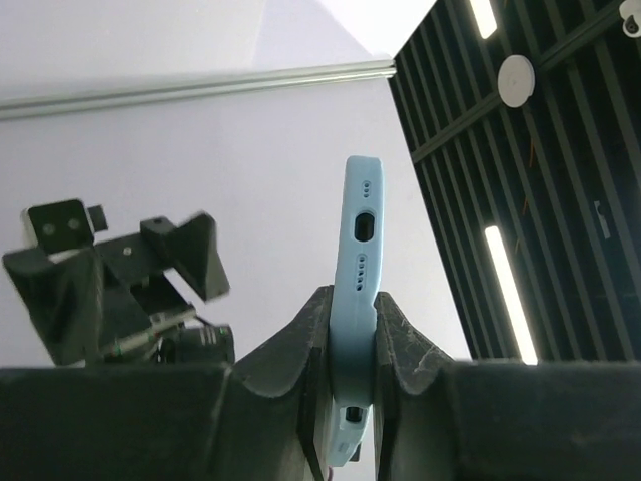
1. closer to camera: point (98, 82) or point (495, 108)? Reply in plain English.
Point (98, 82), by the look of it.
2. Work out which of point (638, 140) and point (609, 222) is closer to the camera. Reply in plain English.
Should be point (638, 140).
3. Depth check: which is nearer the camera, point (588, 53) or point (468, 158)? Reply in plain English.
Point (588, 53) sits closer.
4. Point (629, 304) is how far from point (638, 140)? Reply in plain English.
Close to 0.74 meters.
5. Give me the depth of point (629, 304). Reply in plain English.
Roughly 1.84 meters from the viewpoint.
